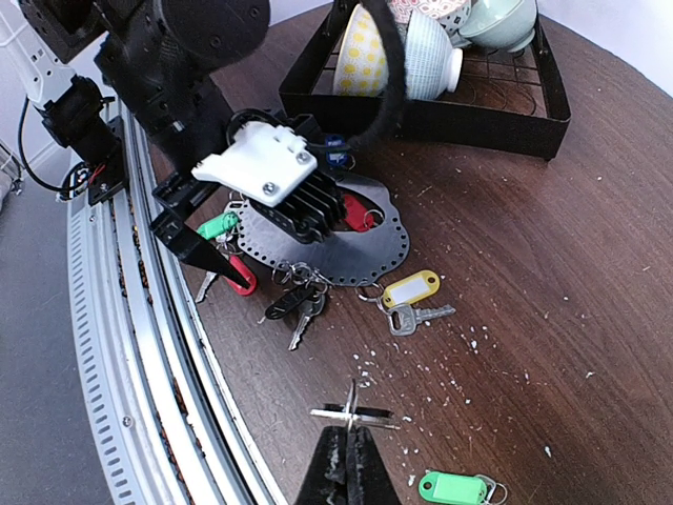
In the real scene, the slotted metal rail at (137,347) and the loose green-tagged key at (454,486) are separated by 11.9 inches, point to point.
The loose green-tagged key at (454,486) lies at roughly 8.0 inches from the camera.
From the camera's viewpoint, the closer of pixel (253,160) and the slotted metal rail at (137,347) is pixel (253,160).
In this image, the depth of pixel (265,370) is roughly 10.7 inches.
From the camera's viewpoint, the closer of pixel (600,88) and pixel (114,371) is pixel (114,371).
